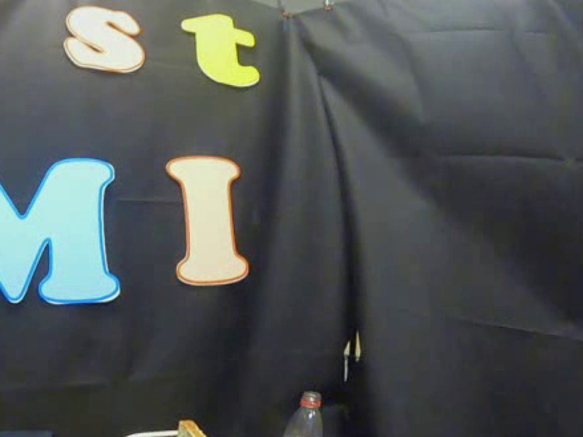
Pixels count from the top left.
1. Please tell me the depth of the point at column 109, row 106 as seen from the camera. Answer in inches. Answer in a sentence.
Along the camera's viewing axis, the point at column 109, row 106 is 31.9 in out.
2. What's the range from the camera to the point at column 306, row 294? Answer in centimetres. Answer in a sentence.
Seen from the camera, the point at column 306, row 294 lies at a depth of 96.3 cm.
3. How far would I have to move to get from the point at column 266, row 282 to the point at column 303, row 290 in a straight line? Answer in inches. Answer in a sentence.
The direct distance between the point at column 266, row 282 and the point at column 303, row 290 works out to 3.5 in.
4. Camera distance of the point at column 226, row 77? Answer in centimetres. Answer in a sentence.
In camera coordinates, the point at column 226, row 77 has a depth of 101.6 cm.
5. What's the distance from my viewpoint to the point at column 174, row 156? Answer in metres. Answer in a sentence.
The point at column 174, row 156 has a depth from the camera of 0.880 m.
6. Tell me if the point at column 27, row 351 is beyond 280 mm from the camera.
yes
